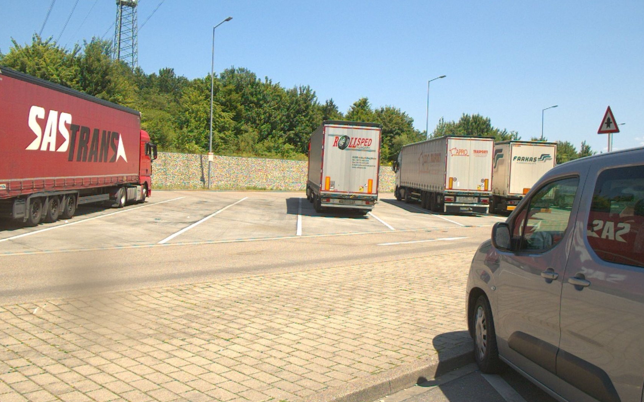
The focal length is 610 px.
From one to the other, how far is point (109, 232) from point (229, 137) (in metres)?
35.8

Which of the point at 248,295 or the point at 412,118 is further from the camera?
the point at 412,118

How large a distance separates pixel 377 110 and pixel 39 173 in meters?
59.2

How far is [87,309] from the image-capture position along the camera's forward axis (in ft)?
21.5

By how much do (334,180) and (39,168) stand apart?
1270 cm

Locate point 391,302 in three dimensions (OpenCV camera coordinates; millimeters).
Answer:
(858, 1193, 7637)

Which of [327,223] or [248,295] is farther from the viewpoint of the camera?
[327,223]

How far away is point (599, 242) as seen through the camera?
12.1 ft

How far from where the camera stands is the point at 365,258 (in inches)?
504

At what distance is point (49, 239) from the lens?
15162 millimetres

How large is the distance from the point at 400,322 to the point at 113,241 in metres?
10.9

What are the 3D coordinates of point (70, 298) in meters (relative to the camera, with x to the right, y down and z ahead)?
(-2.85, 1.05, 6.95)

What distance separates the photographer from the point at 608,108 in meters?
17.2

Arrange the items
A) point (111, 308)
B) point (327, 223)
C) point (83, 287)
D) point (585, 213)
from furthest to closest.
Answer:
point (327, 223), point (83, 287), point (111, 308), point (585, 213)

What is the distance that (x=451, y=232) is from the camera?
69.6 feet

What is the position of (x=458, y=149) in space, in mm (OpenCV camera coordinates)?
(7120, -2574, 32147)

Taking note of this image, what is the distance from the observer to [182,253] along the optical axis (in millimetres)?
13196

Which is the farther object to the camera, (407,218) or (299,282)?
(407,218)

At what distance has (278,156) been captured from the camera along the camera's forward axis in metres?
57.5

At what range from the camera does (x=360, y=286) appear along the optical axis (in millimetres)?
8609

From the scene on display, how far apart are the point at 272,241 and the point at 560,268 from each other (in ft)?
42.9

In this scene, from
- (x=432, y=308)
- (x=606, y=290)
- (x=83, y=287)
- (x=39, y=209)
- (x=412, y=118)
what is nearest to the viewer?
(x=606, y=290)

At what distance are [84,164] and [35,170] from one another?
150 inches
